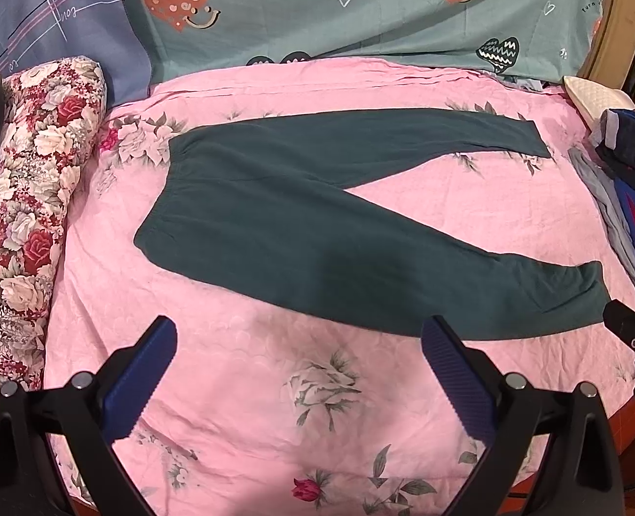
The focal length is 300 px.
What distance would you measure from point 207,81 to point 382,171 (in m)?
0.40

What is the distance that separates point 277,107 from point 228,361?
42.5 cm

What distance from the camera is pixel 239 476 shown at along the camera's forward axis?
0.779ft

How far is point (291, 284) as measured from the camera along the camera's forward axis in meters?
0.34

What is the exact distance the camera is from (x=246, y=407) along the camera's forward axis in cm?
27.6

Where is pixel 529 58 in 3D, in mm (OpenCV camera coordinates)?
(591, -512, 523)

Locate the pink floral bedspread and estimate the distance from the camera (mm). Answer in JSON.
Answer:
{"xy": [278, 391], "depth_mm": 285}

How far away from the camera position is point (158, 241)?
0.36m

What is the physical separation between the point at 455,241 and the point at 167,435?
413 mm

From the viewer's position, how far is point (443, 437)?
9.80 inches

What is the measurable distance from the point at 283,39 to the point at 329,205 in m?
0.40

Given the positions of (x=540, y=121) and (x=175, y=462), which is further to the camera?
(x=540, y=121)

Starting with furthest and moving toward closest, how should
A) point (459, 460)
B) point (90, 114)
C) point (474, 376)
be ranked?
point (90, 114)
point (459, 460)
point (474, 376)

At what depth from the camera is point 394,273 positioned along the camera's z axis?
346 millimetres

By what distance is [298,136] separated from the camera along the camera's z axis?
0.45 meters

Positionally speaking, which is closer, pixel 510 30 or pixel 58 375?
pixel 58 375

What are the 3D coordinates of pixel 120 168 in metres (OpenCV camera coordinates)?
(-0.343, -0.151, 0.424)

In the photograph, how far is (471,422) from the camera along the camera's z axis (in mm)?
70
